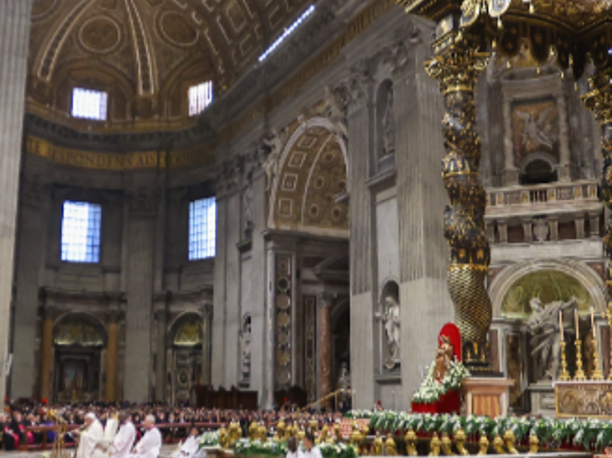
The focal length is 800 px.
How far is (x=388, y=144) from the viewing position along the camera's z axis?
2222 centimetres

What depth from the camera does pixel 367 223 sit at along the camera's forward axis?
22584 millimetres

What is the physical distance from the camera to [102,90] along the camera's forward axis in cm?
3536

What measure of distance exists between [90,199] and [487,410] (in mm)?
25445

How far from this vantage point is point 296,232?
90.8ft

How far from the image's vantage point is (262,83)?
96.0 ft

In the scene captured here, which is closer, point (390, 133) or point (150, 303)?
point (390, 133)

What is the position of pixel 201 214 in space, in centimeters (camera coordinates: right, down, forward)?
(-449, -61, 3371)

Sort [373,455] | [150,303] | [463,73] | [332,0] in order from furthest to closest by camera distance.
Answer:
[150,303], [332,0], [463,73], [373,455]

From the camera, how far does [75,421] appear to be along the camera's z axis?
1792 centimetres

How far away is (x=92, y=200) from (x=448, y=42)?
24.6 m

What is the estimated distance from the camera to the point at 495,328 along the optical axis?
69.4 feet

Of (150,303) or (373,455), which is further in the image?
(150,303)

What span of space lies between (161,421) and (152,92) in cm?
1817

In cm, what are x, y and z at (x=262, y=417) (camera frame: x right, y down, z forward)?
(-120, 512, 2148)

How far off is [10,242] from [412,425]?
39.5 ft

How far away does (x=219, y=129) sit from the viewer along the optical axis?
32.4m

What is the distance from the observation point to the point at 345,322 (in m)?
29.6

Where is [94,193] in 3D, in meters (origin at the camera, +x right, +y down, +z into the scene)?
(-9.18, -1.52, 34.19)

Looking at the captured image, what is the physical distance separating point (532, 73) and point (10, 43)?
14101mm

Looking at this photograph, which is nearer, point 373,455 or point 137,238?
point 373,455

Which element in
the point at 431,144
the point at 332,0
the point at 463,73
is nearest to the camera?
the point at 463,73

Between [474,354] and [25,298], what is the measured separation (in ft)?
78.2
